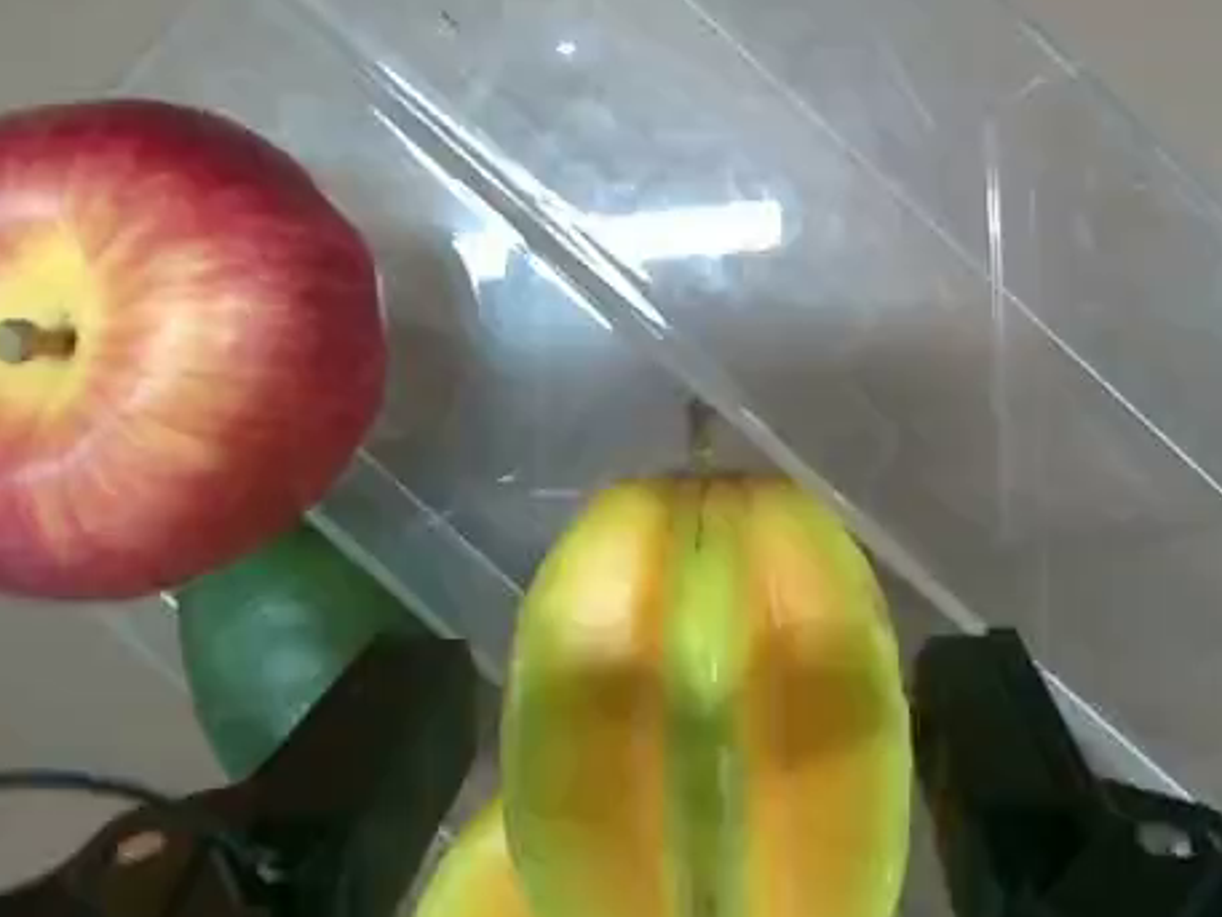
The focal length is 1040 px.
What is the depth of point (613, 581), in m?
0.17
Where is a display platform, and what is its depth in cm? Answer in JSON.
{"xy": [974, 292], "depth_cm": 30.8}
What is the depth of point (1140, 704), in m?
0.31
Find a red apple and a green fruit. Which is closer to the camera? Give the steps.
Red apple: at (132, 343), depth: about 14.4 cm
Green fruit: at (279, 642), depth: about 22.2 cm
Depths: 14.4 < 22.2
Closer to the camera: red apple
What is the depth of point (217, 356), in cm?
14.6
